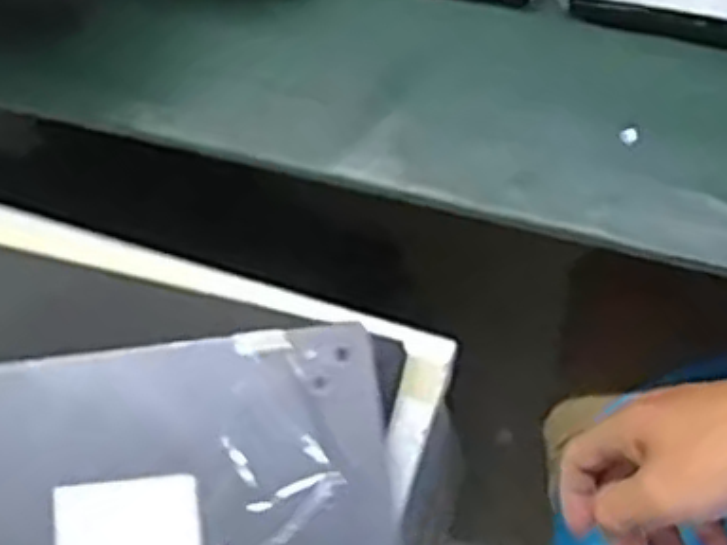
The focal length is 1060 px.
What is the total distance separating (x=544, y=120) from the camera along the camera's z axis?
0.52 meters

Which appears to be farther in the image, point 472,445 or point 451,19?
point 472,445

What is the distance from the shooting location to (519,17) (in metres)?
0.53

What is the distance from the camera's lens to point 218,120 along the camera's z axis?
55.2 cm

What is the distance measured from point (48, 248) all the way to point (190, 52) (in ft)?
0.55

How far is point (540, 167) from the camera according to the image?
1.682 feet

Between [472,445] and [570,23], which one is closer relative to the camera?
[570,23]

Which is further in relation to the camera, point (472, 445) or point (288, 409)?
point (472, 445)

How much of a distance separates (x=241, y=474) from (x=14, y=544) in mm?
104

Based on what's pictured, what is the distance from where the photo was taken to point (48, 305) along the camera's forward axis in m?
0.65

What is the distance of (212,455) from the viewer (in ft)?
1.75

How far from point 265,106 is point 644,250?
0.21 m

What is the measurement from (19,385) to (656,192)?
12.38 inches

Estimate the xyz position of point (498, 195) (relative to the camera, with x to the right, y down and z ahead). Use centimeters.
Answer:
(6.7, -3.8, 51.5)

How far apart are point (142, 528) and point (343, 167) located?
0.642 feet

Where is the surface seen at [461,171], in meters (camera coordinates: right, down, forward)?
(0.048, -0.050, 0.519)

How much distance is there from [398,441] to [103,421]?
0.536 ft

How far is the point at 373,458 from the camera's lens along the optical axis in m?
0.55

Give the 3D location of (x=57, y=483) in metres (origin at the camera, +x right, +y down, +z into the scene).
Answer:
(-0.141, 0.097, 0.521)

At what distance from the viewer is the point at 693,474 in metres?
0.46

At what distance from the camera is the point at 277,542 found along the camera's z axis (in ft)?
1.75
